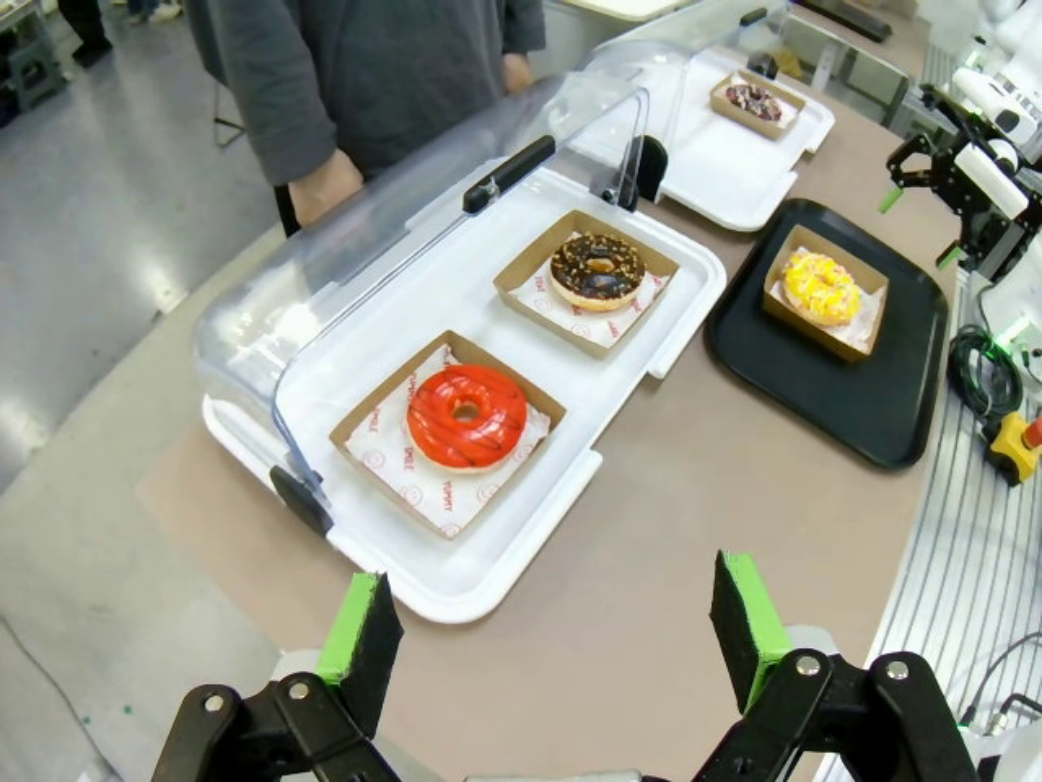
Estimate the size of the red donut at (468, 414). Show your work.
True size: about 8.8 cm
Opposite edges: (417, 392), (516, 442)
Size in the image = sqrt((516 - 417)^2 + (442 - 392)^2) = 111 px
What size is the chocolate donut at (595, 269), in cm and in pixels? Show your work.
True size: about 9.2 cm
Opposite edges: (550, 262), (643, 281)
Size in the image = sqrt((643 - 550)^2 + (281 - 262)^2) = 95 px
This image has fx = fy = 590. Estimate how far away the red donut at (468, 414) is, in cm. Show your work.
Distance from the camera = focal length * true size / size in the image = 590 * 8.8 / 111 = 46.8 cm
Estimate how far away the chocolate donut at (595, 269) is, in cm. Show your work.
Distance from the camera = focal length * true size / size in the image = 590 * 9.2 / 95 = 57.1 cm
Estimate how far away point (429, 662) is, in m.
0.396
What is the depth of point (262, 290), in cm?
35.0
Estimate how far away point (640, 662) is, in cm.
40.4
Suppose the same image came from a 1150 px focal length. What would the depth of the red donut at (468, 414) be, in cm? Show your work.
Distance from the camera = focal length * true size / size in the image = 1150 * 8.8 / 111 = 91.2 cm
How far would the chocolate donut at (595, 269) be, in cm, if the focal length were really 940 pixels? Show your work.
Distance from the camera = focal length * true size / size in the image = 940 * 9.2 / 95 = 91.0 cm
